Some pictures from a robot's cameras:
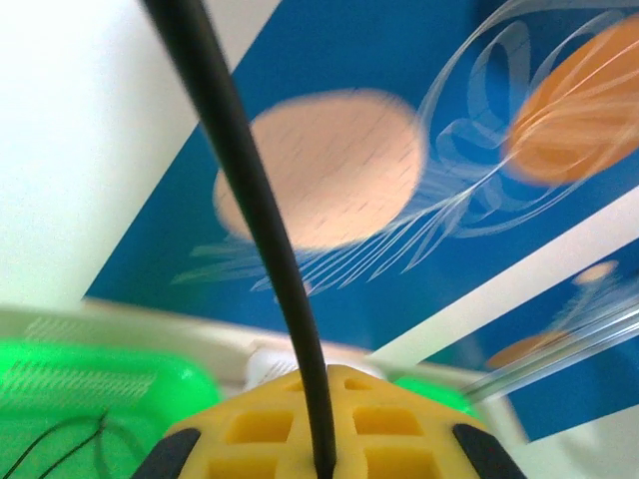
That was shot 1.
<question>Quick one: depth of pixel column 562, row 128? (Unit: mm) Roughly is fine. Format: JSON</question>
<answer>{"estimate_mm": 332}</answer>
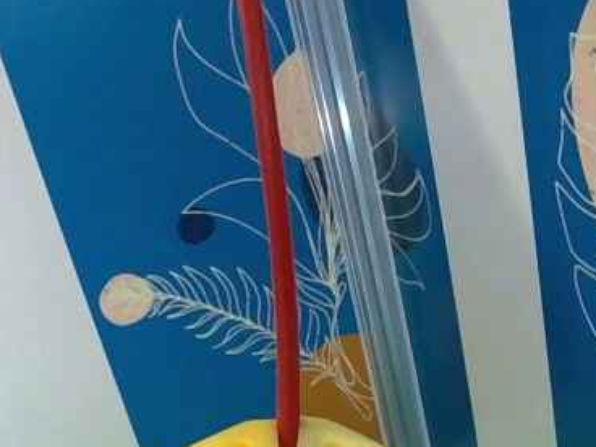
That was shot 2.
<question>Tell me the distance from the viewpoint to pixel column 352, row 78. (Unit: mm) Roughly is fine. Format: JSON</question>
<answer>{"estimate_mm": 584}</answer>
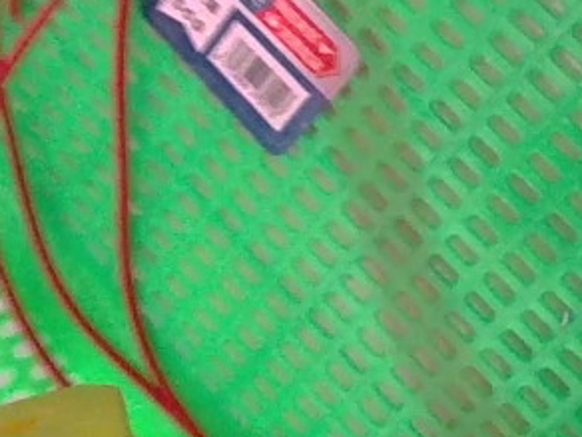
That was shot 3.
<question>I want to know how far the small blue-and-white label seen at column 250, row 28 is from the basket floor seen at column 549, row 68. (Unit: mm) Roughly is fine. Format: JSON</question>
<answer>{"estimate_mm": 72}</answer>
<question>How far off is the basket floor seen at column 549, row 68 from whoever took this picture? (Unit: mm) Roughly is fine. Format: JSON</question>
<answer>{"estimate_mm": 156}</answer>
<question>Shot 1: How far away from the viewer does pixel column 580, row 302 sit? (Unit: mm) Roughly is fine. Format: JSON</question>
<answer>{"estimate_mm": 638}</answer>
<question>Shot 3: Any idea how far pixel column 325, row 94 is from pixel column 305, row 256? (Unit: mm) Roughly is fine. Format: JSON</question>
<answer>{"estimate_mm": 40}</answer>
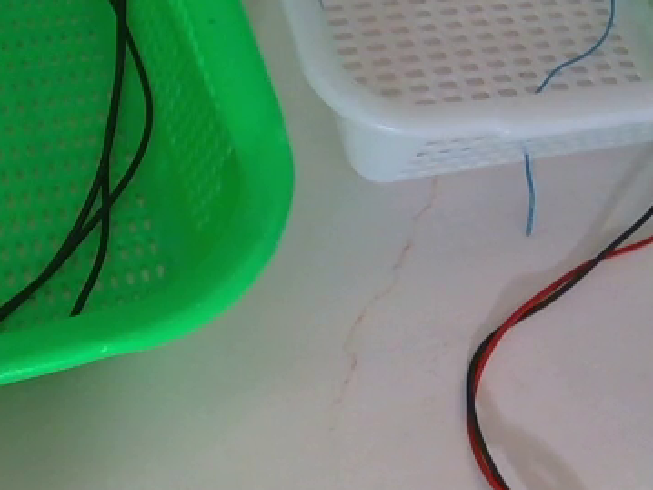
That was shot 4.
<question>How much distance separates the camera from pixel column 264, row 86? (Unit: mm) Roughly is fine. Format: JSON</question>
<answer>{"estimate_mm": 253}</answer>
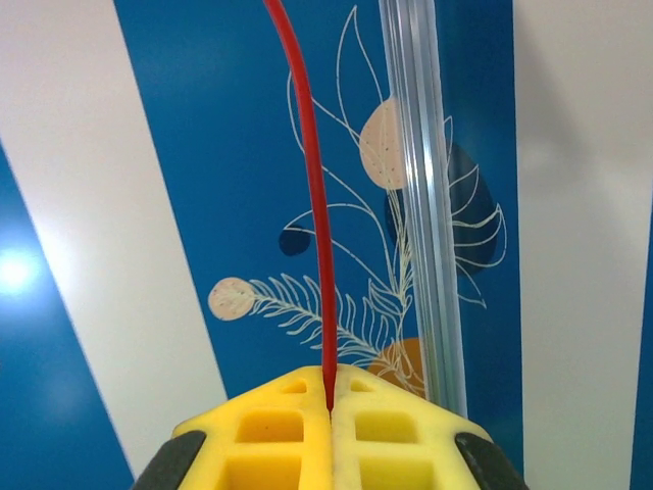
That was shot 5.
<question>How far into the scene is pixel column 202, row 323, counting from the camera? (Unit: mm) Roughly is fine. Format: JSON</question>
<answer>{"estimate_mm": 440}</answer>
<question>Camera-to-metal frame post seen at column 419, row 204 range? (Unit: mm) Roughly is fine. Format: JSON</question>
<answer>{"estimate_mm": 461}</answer>
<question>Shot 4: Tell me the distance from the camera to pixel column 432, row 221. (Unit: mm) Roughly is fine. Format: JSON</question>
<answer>{"estimate_mm": 350}</answer>
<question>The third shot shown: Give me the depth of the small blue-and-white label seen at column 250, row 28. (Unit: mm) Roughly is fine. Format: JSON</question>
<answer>{"estimate_mm": 187}</answer>
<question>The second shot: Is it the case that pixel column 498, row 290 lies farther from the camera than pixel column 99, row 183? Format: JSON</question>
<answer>{"estimate": false}</answer>
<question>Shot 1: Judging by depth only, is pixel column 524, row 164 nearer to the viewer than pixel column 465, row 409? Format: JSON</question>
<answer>{"estimate": true}</answer>
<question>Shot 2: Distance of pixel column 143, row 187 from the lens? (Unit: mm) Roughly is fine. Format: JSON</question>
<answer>{"estimate_mm": 576}</answer>
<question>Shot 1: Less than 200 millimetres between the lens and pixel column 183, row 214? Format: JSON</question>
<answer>{"estimate": false}</answer>
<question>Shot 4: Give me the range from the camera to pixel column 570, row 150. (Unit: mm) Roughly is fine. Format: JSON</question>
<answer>{"estimate_mm": 353}</answer>
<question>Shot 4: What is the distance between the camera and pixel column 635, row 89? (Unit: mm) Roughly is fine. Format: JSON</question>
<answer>{"estimate_mm": 265}</answer>
